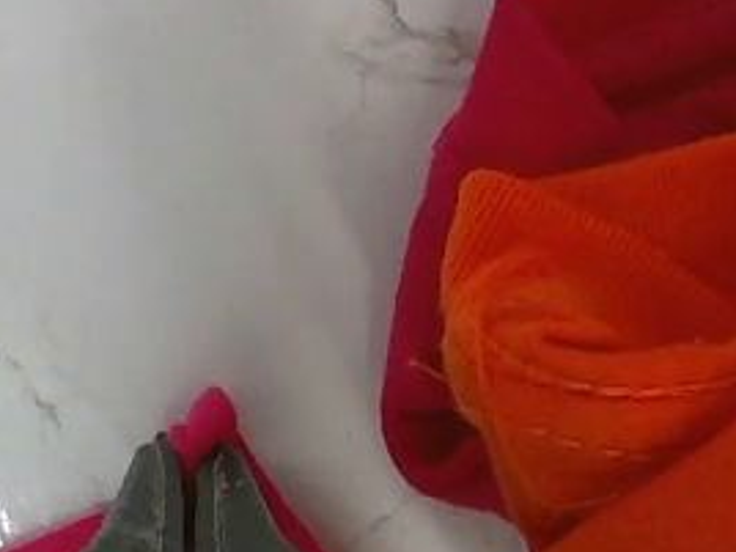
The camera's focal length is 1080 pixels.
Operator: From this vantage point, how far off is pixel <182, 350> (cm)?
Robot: 14.9 cm
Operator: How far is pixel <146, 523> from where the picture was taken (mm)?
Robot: 108 mm
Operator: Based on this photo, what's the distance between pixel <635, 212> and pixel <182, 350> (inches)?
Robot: 2.5 in
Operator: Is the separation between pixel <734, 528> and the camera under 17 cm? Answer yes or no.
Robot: yes
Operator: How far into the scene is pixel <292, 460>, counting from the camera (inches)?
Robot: 6.0 in
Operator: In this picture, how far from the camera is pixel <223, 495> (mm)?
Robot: 119 mm
